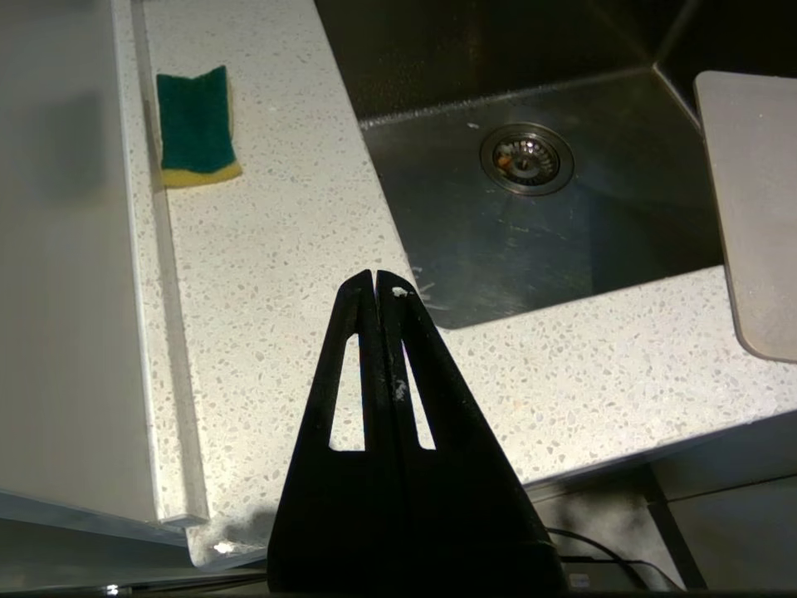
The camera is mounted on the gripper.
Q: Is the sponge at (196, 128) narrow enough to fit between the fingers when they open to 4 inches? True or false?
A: True.
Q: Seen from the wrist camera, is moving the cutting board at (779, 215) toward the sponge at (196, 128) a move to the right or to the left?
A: Left.
